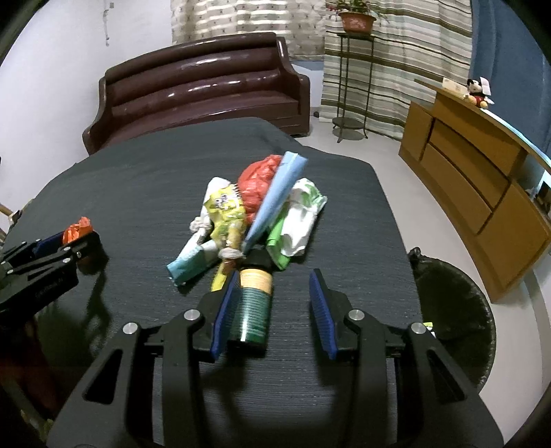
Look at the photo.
[request] Please report the distance between the lens and the green bottle at <253, 312>. No need to be exact. Tell me briefly.
[reply] 111 millimeters.
[request] Does point <416, 202> lie farther from the camera than the brown sofa at <199, 83>? (yes/no)
[reply] no
[request] Give me the depth of point <330, 73>. No need to be exact. Tell me briefly.
[reply] 1606 millimeters.
[request] How far away from the viewer does point <224, 241> sit? No need to be exact. Tell me briefly.
[reply] About 145 millimeters.
[request] how far away is point <209, 312> from the camera in this shot
No need to be exact. Answer in a sentence.
[reply] The camera is 78 millimeters from point <209, 312>.
